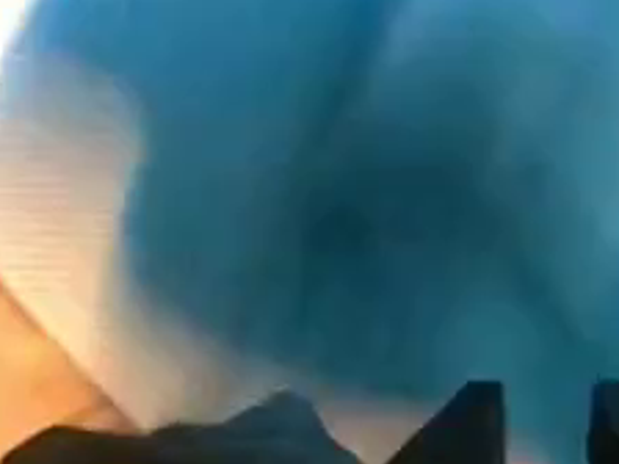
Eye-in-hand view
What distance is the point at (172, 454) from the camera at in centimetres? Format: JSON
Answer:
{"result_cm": 37.9}
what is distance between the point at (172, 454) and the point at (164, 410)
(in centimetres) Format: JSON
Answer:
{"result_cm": 2.6}
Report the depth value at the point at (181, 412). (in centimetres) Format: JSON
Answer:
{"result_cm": 39.7}
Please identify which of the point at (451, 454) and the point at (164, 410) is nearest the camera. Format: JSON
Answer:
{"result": "point at (451, 454)"}
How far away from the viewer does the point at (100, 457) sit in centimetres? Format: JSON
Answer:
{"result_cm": 36.6}
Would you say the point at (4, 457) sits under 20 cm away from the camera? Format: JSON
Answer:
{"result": false}
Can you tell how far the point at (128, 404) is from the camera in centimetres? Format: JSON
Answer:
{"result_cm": 41.1}
